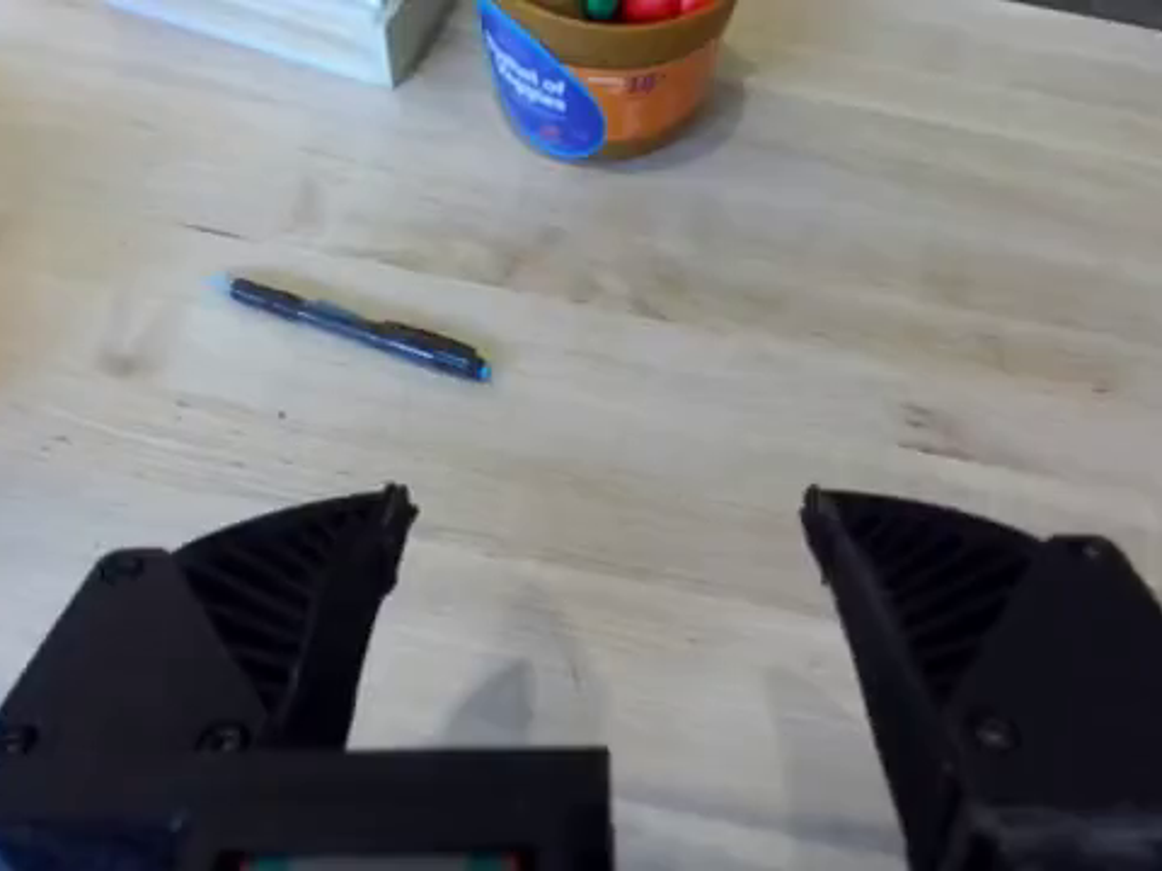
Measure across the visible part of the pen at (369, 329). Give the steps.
Actual size ≈ 12.9 cm
Endpoints: (231, 283), (488, 369)
Apparent size = √((488 - 231)² + (369 - 283)²) = 271 px
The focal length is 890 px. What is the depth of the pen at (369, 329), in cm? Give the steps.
Depth = focal length · actual size / apparent size = 890 · 12.9 / 271 = 42.4 cm
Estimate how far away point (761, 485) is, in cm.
41.1
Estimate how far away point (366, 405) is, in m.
0.41
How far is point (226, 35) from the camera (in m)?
0.50
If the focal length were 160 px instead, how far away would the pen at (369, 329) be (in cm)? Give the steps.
Depth = focal length · actual size / apparent size = 160 · 12.9 / 271 = 7.6 cm
